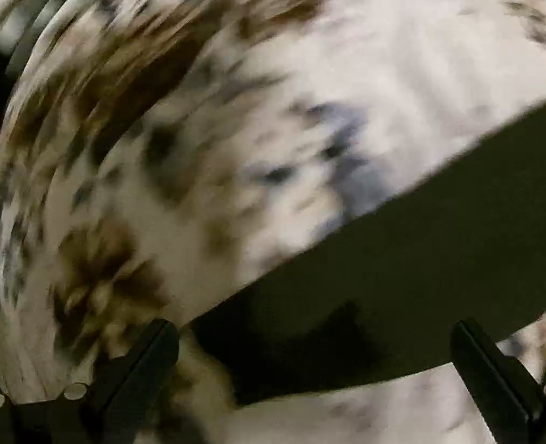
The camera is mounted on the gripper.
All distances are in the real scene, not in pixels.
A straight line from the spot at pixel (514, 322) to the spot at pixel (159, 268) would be 22.2 cm long.
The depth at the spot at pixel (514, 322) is 14.9 cm.
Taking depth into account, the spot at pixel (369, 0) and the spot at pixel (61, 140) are 29.6 cm apart.
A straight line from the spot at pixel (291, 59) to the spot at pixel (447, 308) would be 19.4 cm long.
